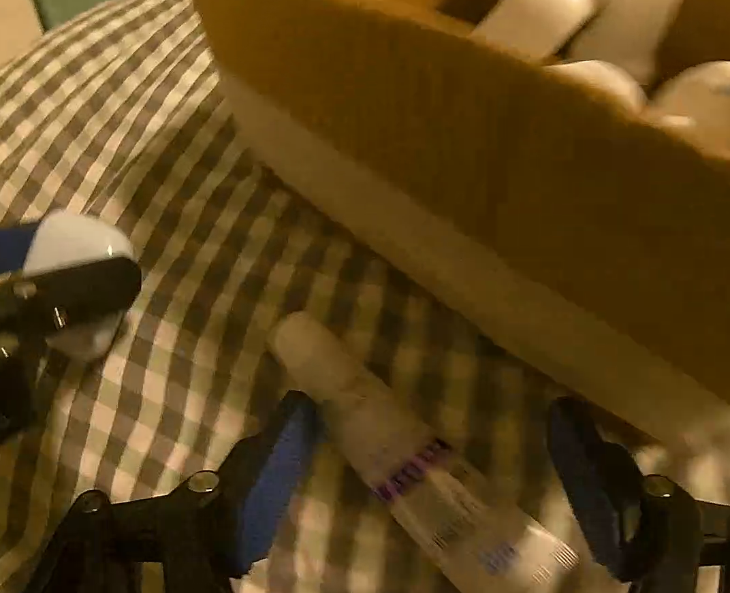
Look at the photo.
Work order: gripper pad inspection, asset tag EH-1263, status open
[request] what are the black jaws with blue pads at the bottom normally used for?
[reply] gripping and picking up objects
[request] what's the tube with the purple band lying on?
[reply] It's lying on a checkered cloth, next to the box.
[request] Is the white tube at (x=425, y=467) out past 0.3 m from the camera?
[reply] no
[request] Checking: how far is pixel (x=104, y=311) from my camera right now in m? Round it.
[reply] 0.12 m
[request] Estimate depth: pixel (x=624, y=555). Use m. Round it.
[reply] 0.06 m
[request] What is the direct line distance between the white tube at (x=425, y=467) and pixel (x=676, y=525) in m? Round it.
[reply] 0.07 m
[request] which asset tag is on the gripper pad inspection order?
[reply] EH-1263
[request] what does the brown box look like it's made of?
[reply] It looks like cardboard.
